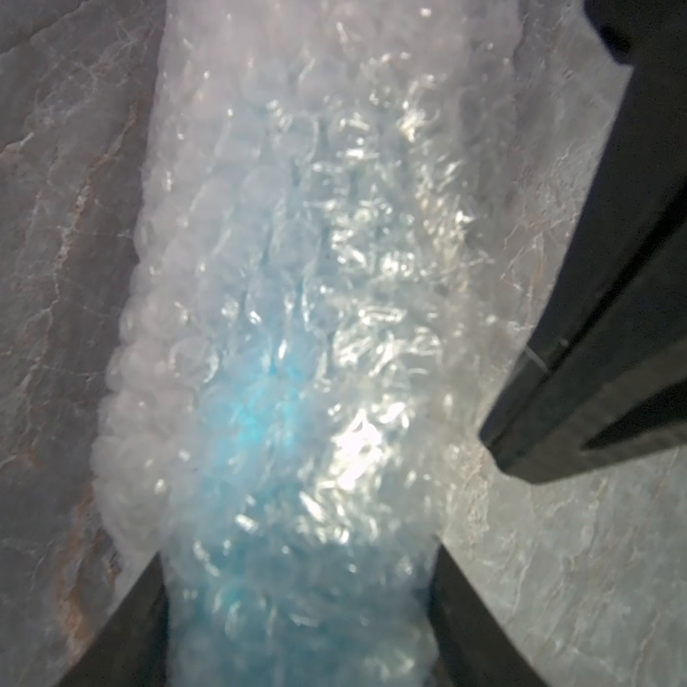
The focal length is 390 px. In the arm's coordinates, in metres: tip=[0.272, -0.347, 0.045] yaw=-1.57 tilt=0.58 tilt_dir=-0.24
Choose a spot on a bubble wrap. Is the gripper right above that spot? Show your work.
Bubble wrap: pixel (355, 187)
Spot straight below the gripper: (272, 512)
Gap right in the image ≈ 0.005 m
Gap up in the image ≈ 0.069 m
Image right, in the arm's axes = (cos(yaw), sin(yaw)) = (cos(-1.57), sin(-1.57)) = (0.001, -1.000)
Image up, in the arm's axes = (-sin(yaw), cos(yaw)) = (1.000, 0.001)
Move = gap right × image right + gap up × image up = 0.005 × (0.001, -1.000) + 0.069 × (1.000, 0.001) = (0.069, -0.005) m
New position = tip + move = (0.272, -0.347) + (0.069, -0.005) = (0.341, -0.352) m
Distance to move = √(0.069² + (-0.005)²) = 0.069 m
Lined up (within 0.02 m)? 0.069 ≥ 0.02, so no
